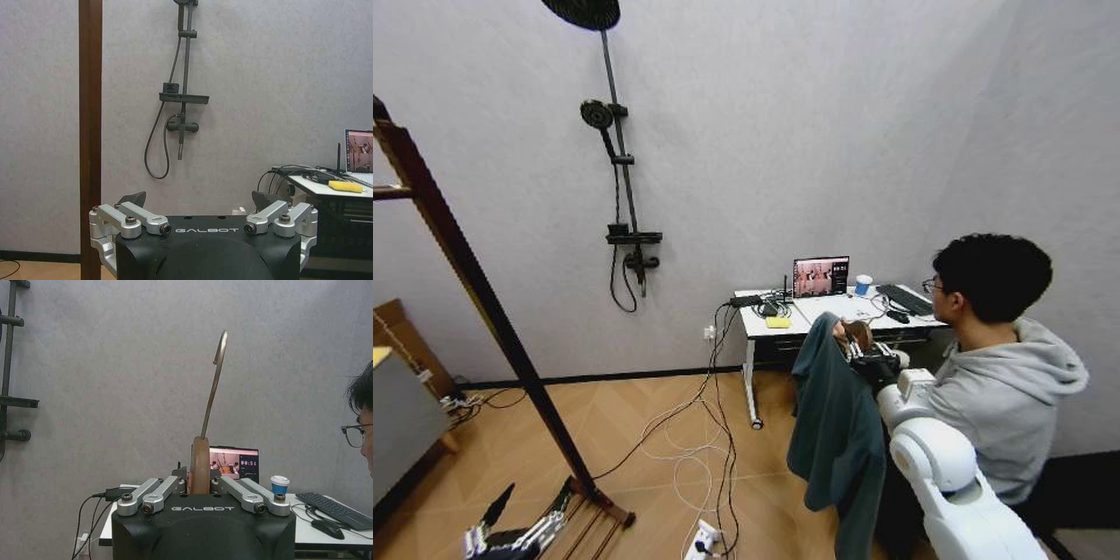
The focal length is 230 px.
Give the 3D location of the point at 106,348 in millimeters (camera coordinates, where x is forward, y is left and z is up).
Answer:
(1147, 387, 369)

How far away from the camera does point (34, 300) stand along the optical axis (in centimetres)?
109.0

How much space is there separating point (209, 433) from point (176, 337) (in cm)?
53.6

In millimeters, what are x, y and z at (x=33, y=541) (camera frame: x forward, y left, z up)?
(1151, 761, -606)

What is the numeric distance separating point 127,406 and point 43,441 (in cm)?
44.8

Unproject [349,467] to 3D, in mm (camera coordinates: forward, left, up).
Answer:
(1277, -929, -256)

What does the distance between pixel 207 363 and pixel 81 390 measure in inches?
25.94

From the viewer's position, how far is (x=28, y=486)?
113.3 centimetres

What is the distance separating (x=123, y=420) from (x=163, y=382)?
0.923 ft

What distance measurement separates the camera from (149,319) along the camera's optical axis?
3.827 feet

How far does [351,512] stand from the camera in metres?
1.06

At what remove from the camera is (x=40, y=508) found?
1146 mm

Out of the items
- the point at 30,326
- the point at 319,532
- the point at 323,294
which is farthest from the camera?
the point at 323,294

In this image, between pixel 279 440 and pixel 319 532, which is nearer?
pixel 319 532

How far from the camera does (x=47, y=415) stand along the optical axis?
44.39 inches

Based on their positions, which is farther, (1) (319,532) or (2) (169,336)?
(2) (169,336)

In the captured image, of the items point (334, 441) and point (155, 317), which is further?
point (334, 441)

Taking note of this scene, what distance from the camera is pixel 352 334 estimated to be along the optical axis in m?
1.33

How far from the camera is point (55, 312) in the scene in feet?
3.62

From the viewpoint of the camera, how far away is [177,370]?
1.20 meters

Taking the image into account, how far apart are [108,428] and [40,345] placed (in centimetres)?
51.6

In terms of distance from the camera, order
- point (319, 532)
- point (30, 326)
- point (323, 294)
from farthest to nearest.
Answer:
point (323, 294)
point (30, 326)
point (319, 532)

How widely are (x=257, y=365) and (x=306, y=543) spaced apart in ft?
2.86
